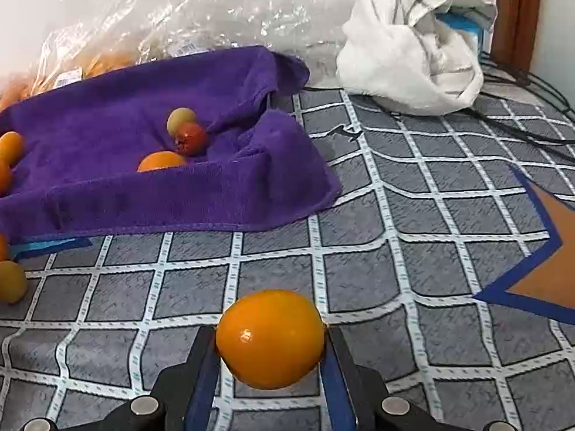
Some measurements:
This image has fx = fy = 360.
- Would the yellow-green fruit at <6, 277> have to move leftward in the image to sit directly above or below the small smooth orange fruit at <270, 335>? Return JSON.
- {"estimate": "no"}
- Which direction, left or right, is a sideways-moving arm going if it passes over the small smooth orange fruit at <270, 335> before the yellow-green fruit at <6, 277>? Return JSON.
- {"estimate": "left"}
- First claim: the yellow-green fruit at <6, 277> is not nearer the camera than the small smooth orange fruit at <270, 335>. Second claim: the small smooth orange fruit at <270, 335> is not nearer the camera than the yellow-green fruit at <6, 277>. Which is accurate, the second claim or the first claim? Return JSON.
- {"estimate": "the first claim"}
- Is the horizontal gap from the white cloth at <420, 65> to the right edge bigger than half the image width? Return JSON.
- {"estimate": "no"}
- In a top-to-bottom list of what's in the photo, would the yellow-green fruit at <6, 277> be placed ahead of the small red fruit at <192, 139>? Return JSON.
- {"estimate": "no"}
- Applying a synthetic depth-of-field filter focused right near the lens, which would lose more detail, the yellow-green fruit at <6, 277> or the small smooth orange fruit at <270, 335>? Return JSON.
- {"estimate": "the yellow-green fruit"}
